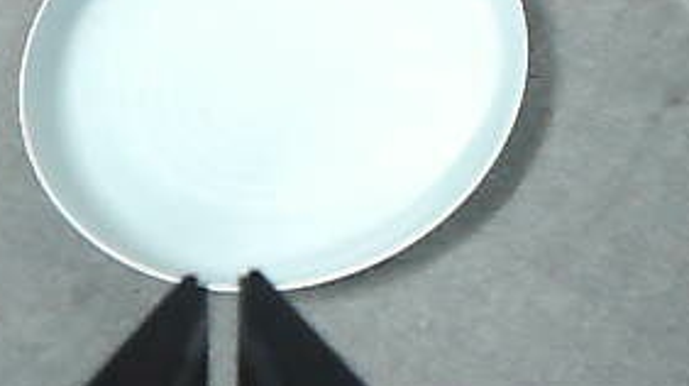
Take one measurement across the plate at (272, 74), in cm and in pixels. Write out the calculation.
Physical span ≈ 18.4 cm
Edges: (20, 73), (524, 73)
Span in the image = 524 − 20 = 504 px
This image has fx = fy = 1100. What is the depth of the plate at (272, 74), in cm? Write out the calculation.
Depth = focal length × physical span ÷ span in the image = 1100 × 18.4 ÷ 504 = 40.2 cm
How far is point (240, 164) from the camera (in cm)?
39.1
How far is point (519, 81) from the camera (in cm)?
37.2
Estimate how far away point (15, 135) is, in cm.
42.4
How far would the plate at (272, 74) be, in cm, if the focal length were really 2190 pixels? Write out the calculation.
Depth = focal length × physical span ÷ span in the image = 2190 × 18.4 ÷ 504 = 80.0 cm
